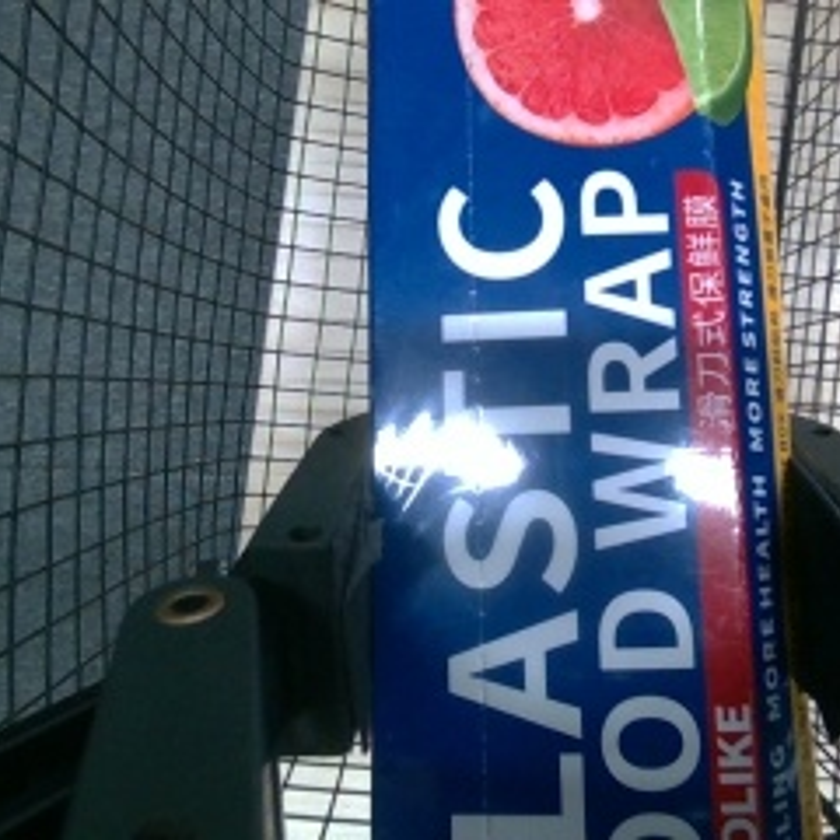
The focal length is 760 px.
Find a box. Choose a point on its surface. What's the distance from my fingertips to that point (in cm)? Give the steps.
Where the fingertips would meet: at (565, 470), depth: about 11.4 cm
Box: at (565, 435), depth: about 8.5 cm
Ahead = object depth - fingertip depth = 8.5 - 11.4 = -2.9 cm
Right of the fingertips: about -0.2 cm
Down from the fingertips: about -0.6 cm
Straight-line distance = sqrt(ahead^2 + right^2 + down^2) = sqrt((-2.9)^2 + (-0.2)^2 + (-0.6)^2) = 3.0 cm
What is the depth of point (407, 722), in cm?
8.1
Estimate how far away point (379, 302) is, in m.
0.088
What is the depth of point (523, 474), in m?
0.084
